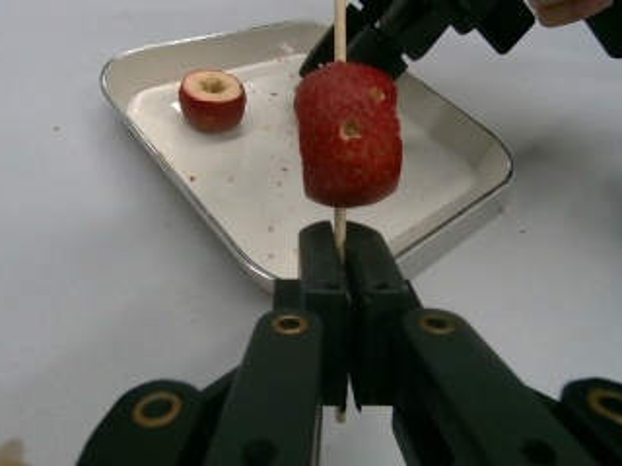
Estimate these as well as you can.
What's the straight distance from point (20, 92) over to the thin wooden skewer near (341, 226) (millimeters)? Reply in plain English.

The 3D distance between point (20, 92) and the thin wooden skewer near (341, 226) comes to 175 mm.

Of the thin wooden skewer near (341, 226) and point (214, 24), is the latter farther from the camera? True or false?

True

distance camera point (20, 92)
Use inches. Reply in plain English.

In this image, the depth of point (20, 92) is roughly 7 in.

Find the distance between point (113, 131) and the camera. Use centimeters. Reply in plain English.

Measured from the camera, point (113, 131) is 18 cm away.

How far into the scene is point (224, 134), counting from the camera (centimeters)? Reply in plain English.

Relative to the camera, point (224, 134) sits at a depth of 19 cm.

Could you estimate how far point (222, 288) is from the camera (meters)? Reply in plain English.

Along the camera's viewing axis, point (222, 288) is 0.14 m out.

